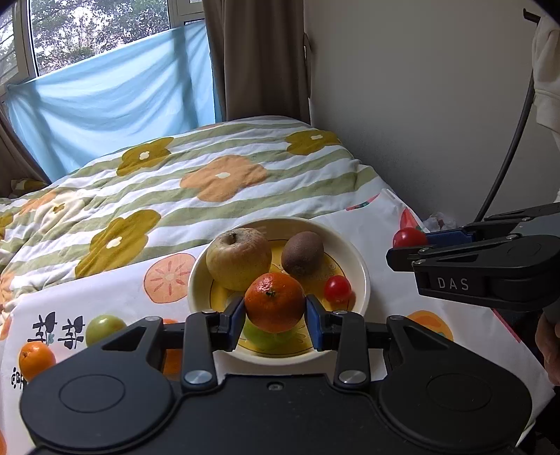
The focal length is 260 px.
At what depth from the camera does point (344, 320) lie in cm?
9.9

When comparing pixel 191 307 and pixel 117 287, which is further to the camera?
pixel 117 287

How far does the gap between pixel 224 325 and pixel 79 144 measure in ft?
5.42

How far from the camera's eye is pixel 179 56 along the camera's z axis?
1097mm

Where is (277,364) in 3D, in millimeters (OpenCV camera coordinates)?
(2, 105, 208)

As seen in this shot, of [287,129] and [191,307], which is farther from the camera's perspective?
[287,129]

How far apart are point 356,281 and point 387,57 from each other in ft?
2.88

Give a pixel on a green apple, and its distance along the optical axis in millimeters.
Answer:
(105,327), 221 millimeters

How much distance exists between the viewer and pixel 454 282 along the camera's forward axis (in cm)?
10.0

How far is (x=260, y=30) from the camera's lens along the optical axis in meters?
1.00

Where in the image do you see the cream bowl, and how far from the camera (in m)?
(361, 277), 0.277 m

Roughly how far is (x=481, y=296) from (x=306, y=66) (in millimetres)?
1454

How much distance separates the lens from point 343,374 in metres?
0.06

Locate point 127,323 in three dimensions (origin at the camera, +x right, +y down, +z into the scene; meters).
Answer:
(-0.182, 0.099, 0.275)

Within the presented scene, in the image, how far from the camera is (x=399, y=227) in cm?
35.9

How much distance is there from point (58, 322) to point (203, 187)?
1.982 ft

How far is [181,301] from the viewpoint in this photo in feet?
0.98

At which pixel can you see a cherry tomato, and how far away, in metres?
(337, 289), 0.268 metres

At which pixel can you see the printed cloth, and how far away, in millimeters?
(133,301), 298 millimeters

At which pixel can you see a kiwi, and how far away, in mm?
(303, 253), 292 mm

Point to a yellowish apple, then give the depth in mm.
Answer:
(239, 263), 262 mm

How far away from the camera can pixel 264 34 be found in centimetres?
103.0

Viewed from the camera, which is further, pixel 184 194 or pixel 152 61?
pixel 152 61
